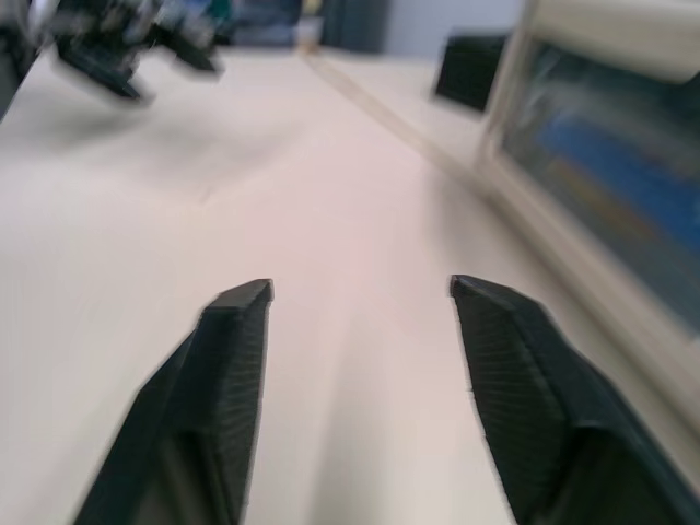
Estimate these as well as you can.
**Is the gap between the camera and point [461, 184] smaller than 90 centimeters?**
Yep.

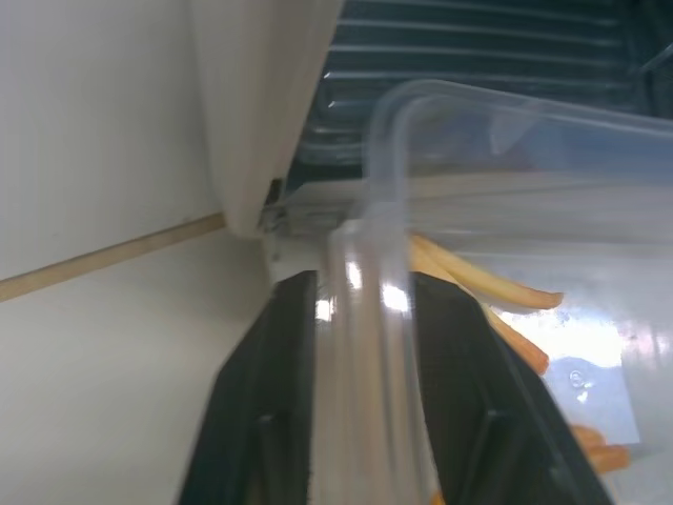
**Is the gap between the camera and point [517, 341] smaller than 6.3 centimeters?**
Nope.

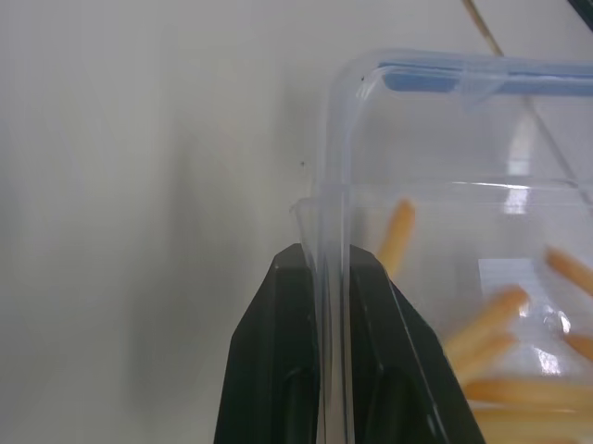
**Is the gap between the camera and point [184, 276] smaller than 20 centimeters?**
Yep.

